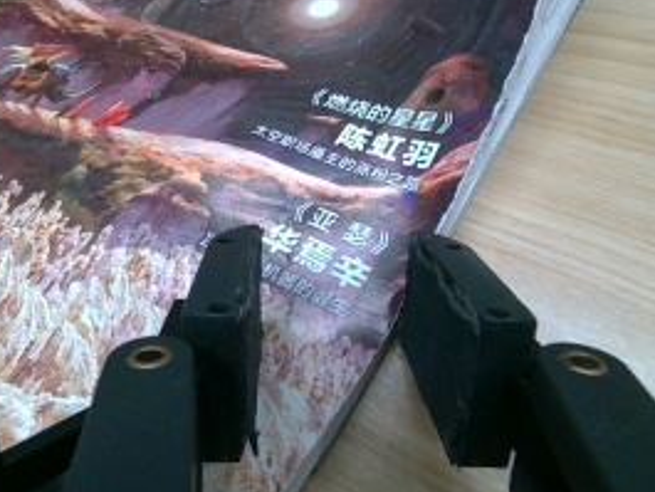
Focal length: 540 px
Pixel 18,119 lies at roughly 15.0 centimetres from the camera.
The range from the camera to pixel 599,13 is 16.4 centimetres.
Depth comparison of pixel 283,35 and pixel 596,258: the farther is pixel 283,35.
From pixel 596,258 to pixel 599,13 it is 8.6 centimetres.
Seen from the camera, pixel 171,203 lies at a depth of 11.9 centimetres.
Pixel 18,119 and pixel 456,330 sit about 13.9 centimetres from each other.
